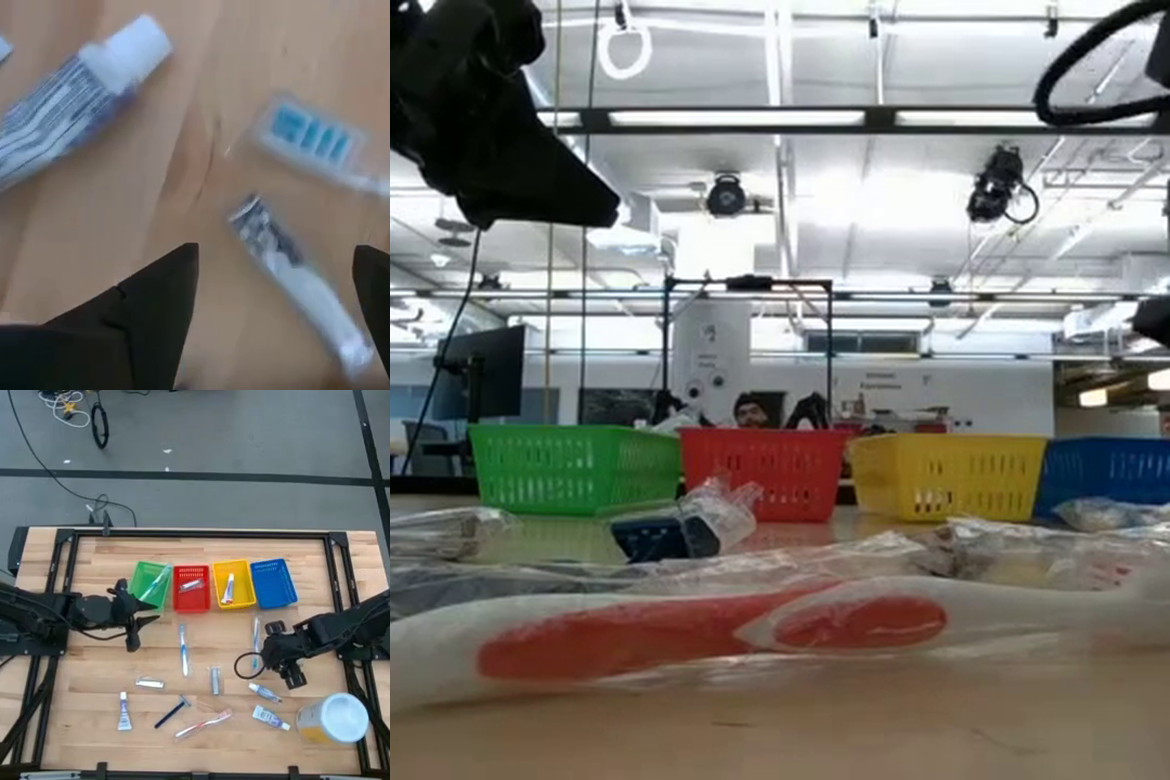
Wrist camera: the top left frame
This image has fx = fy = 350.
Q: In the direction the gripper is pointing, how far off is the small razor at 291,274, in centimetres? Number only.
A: 1.1
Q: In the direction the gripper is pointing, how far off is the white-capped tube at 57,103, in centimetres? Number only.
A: 2.0
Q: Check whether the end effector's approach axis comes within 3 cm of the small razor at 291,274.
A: Yes
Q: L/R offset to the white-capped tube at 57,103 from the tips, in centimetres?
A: 7.2 to the left
